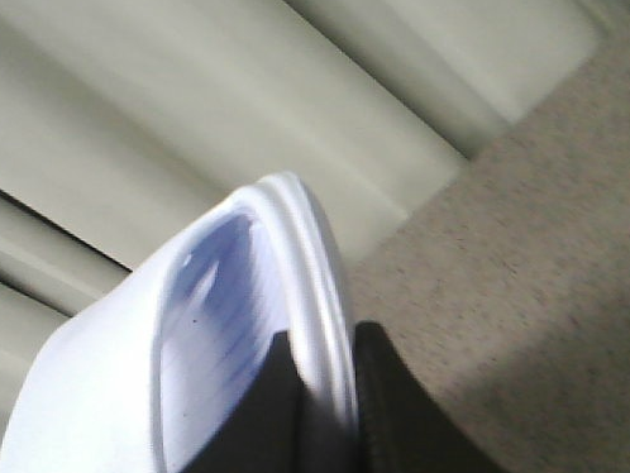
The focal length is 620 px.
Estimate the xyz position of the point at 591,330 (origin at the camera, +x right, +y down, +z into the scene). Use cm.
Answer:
(14.2, 4.8, 31.9)

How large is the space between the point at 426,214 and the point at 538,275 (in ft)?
0.469

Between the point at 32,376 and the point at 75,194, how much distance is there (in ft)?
1.131

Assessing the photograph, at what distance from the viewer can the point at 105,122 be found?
0.478 metres

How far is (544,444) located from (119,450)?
24.1cm

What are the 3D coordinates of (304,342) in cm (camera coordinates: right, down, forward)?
(-0.2, 1.7, 9.8)

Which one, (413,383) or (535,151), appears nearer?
(413,383)

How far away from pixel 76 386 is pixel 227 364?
34 millimetres

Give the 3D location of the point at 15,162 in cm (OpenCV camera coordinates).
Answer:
(-22.2, -5.5, 46.7)

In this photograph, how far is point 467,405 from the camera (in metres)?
0.354

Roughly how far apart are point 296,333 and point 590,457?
238mm

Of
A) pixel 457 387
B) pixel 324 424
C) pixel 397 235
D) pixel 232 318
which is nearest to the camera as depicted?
pixel 324 424

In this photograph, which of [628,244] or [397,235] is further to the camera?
[397,235]

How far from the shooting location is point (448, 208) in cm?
48.1

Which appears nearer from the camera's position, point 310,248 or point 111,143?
point 310,248

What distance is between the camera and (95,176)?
0.481 meters

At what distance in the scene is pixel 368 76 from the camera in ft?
1.515

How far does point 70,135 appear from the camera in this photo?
467 mm

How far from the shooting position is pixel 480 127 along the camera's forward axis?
19.37 inches

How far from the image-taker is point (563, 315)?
1.110 ft

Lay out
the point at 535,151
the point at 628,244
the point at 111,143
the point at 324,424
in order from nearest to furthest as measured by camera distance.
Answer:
the point at 324,424 → the point at 628,244 → the point at 535,151 → the point at 111,143

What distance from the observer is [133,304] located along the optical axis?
0.149 metres

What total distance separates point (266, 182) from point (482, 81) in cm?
38.7
